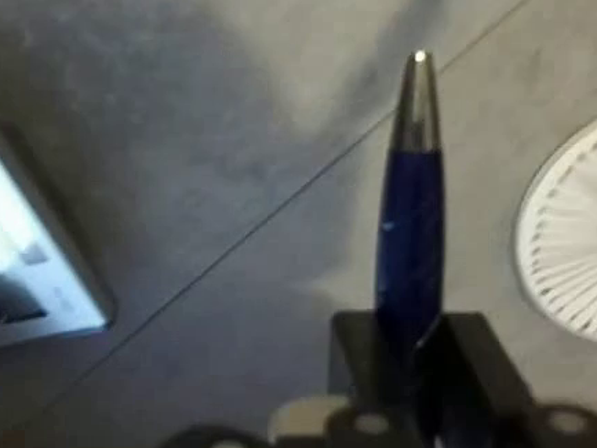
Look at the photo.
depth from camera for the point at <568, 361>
Maybe 46cm.
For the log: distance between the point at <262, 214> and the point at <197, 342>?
That's roughly 7cm.
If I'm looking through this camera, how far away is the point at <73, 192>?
38cm, roughly.
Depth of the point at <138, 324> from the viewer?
It's roughly 42cm from the lens.
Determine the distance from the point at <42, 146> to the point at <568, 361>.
Straight line: 25cm.
